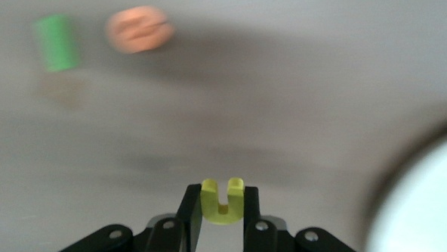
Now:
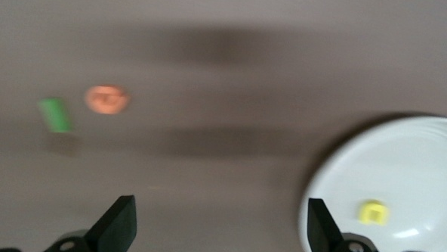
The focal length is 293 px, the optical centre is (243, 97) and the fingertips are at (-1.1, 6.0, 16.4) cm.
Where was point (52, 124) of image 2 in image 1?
[50, 58]
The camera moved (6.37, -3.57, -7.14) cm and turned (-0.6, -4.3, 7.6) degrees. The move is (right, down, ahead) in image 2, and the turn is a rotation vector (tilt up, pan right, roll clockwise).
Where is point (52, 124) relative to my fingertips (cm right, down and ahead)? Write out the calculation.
Match in image 1: (50, 58)
Lens distortion: small
Without the rotation = (50, 58) rotated by (0.6, 4.3, -7.6) degrees = (76, 80)
Disparity in y = 80 - 124 = -44 px
Pixels from centre = 80 - 97 = -17 px
Depth = (focal length * move down - pixels from centre * move ahead) / disparity = (293 * (-3.57) - (-17) * (-7.14)) / (-44) = (-1046.01 - 121.38) / (-44) = -1167.39 / (-44) = 26.5 cm
Right of the camera ≈ -17.4 cm
Down from the camera ≈ 2.5 cm
From the fingertips = (right, down, depth) - fingertips = (-17.4, 2.5, 26.5) - (-1.1, 6.0, 16.4) = (-16.3, -3.5, 10.1) cm
Would closing now pinch that exact spot? no
